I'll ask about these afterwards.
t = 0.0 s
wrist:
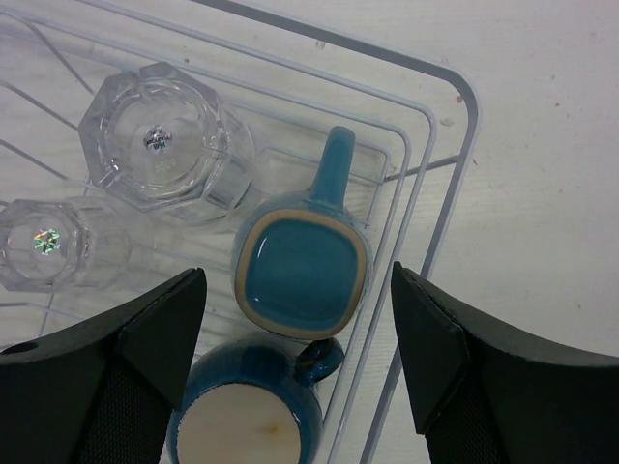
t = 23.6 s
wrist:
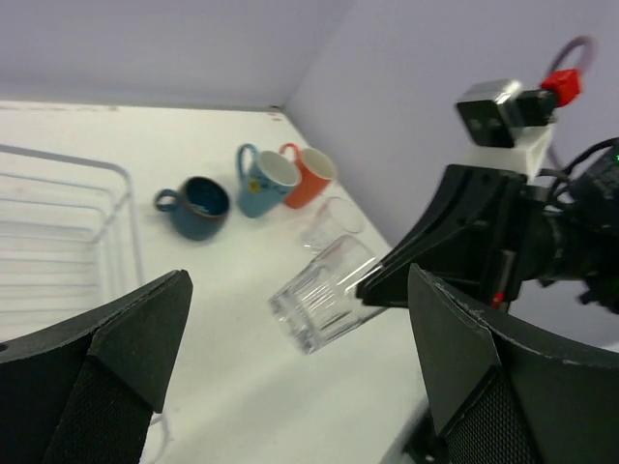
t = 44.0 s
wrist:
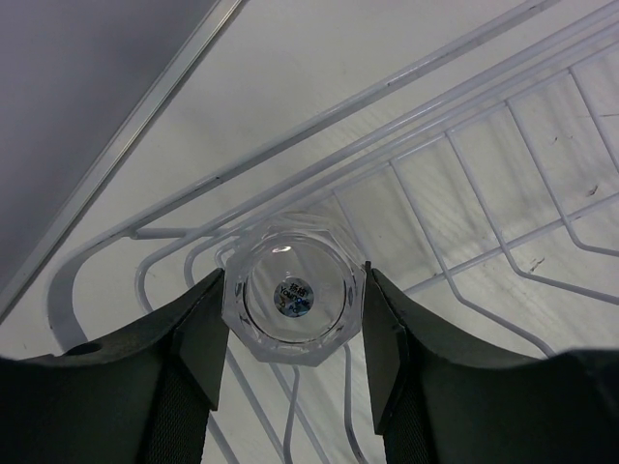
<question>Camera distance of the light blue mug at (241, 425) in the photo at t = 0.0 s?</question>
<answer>18.5 cm</answer>
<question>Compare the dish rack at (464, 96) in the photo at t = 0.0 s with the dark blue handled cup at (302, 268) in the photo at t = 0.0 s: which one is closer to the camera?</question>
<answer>The dark blue handled cup</answer>
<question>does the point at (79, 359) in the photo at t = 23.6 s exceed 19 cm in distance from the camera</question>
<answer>No</answer>
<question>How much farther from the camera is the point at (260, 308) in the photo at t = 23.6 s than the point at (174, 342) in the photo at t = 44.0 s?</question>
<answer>46.7 cm</answer>
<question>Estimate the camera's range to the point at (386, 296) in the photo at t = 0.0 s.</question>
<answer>26.9 cm</answer>
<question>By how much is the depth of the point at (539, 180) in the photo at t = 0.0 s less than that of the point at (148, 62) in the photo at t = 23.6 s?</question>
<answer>37.8 cm</answer>
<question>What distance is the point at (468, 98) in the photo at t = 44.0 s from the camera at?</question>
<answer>19.3 cm</answer>
